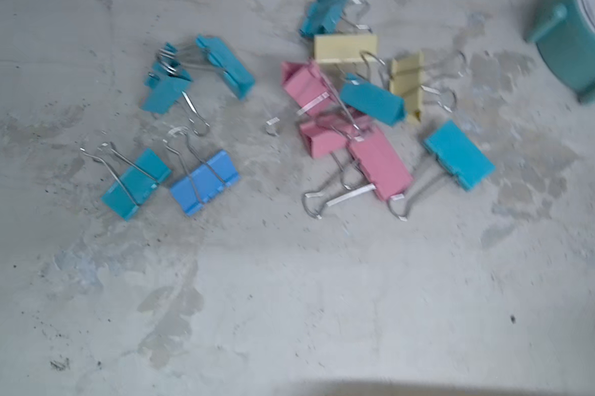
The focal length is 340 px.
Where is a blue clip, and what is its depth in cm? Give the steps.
Position in the image: (363, 96)
Opposite edges: (343, 86), (405, 116)
Size in pixels = √((405 - 343)² + (116 - 86)²) = 69 px
Physical size ≈ 5.1 cm
Depth = focal length × physical size / size in pixels = 340 × 5.1 / 69 = 25.1 cm
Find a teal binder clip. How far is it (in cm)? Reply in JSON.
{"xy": [131, 190], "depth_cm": 25.6}
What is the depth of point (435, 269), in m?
0.259
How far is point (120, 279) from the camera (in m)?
0.250
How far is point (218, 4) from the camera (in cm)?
30.0
